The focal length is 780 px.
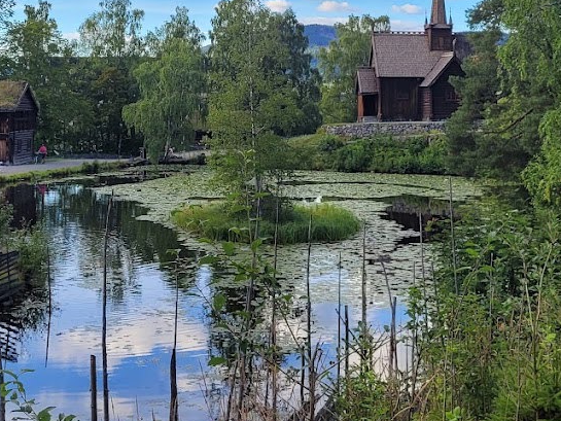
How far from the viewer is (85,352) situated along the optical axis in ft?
41.5

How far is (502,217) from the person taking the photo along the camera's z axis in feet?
26.1

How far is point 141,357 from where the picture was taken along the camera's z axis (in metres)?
12.4

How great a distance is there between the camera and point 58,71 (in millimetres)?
51000

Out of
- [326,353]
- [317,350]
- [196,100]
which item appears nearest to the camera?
[317,350]

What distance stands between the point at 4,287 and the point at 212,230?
8136 mm

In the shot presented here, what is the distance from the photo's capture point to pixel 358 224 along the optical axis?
2458 cm

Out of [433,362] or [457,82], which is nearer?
[433,362]

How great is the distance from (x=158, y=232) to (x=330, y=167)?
21.3m

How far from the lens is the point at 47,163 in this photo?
44.5 meters

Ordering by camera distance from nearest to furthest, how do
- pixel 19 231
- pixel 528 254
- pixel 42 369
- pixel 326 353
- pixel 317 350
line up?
1. pixel 317 350
2. pixel 528 254
3. pixel 326 353
4. pixel 42 369
5. pixel 19 231

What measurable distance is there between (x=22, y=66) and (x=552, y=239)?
47130 millimetres

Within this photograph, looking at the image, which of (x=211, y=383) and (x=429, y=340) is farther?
(x=211, y=383)

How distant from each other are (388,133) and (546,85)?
30030 millimetres

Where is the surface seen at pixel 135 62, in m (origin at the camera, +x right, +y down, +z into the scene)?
(-10.46, -10.69, 54.86)

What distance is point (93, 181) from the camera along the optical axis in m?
38.2

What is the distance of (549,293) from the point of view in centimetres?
748

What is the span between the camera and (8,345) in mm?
13655

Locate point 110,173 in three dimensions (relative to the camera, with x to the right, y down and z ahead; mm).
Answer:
(-9219, -2078, 42055)

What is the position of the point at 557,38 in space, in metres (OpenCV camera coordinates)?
(4.27, -2.67, 11.96)

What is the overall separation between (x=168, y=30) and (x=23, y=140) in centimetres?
1856

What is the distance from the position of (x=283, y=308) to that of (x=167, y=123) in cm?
4015

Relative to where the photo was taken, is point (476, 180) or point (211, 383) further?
point (476, 180)
